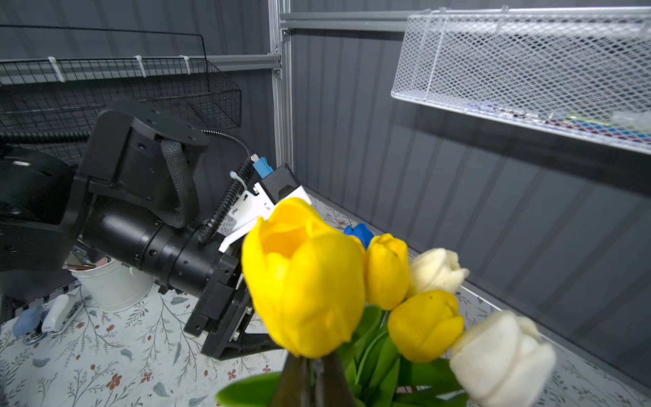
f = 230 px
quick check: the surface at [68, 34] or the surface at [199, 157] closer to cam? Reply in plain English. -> That's the surface at [199, 157].
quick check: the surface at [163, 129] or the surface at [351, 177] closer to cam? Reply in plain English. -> That's the surface at [163, 129].
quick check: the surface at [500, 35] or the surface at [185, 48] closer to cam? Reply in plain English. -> That's the surface at [500, 35].
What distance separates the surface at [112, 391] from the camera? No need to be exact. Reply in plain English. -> 0.34 m or so.
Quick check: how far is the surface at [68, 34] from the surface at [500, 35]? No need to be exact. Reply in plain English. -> Around 0.68 m.
